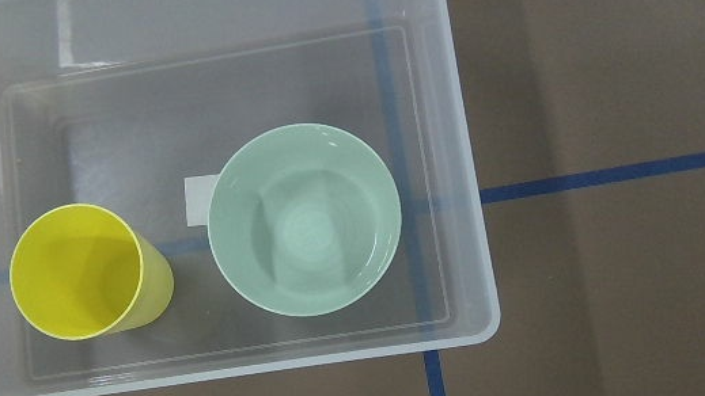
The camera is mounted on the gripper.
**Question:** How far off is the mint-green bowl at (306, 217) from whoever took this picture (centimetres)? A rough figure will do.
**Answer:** Around 43 centimetres.

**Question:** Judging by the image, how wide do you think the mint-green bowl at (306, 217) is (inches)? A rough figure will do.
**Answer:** I'd put it at 5 inches.

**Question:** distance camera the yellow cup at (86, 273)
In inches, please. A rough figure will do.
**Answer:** The yellow cup at (86, 273) sits about 17 inches away.

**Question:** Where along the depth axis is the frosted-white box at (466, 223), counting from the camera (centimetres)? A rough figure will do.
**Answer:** It's 34 centimetres away.

